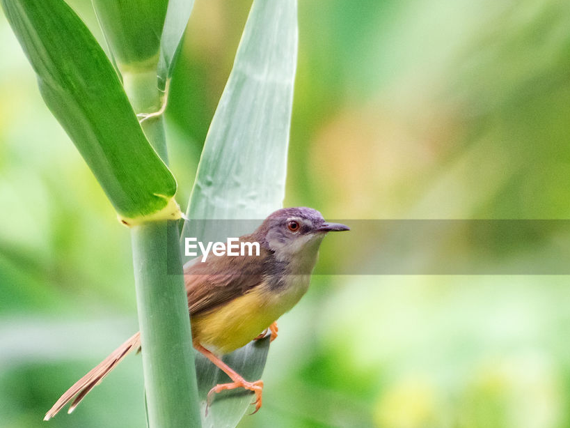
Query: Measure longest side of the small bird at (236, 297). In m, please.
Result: 0.149
